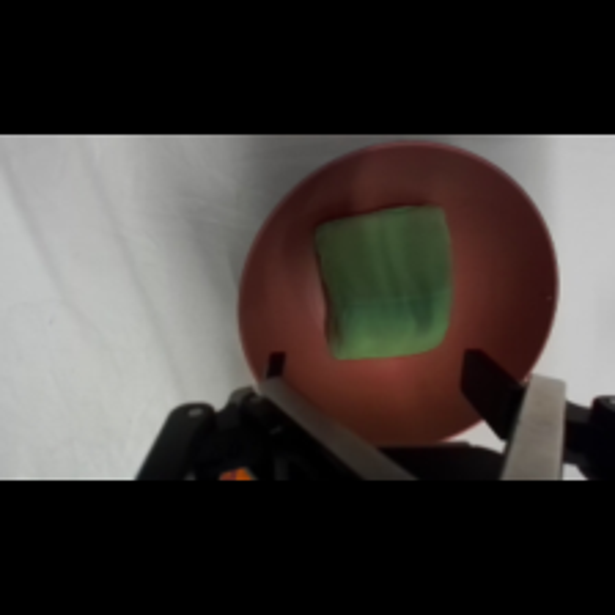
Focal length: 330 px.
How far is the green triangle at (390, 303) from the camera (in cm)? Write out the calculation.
Actual span: about 8.4 cm
Endpoints: (377, 213), (398, 354)
Apparent span = sqrt((398 - 377)^2 + (354 - 213)^2) = 143 px
Depth = focal length * actual span / apparent span = 330 * 8.4 / 143 = 19.4 cm
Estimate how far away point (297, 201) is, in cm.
16.8
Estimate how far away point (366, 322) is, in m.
0.189
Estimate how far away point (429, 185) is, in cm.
18.4
